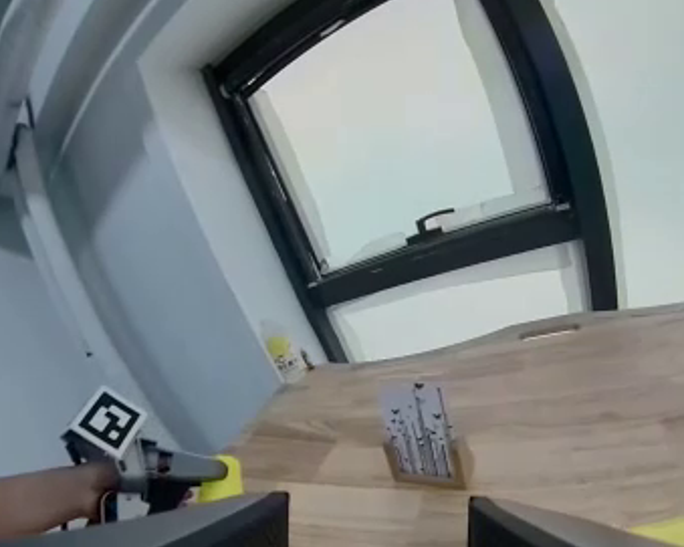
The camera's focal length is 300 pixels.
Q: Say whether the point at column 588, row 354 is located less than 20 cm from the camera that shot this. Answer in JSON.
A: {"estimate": false}
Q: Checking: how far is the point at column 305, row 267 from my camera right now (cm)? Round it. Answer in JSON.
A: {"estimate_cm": 108}
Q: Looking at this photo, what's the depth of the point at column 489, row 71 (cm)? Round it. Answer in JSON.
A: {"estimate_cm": 73}
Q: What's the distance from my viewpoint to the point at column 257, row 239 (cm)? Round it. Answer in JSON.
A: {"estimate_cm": 100}
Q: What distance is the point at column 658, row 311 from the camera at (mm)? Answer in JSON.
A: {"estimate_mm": 387}
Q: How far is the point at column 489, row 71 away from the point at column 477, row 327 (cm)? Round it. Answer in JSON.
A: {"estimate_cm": 76}
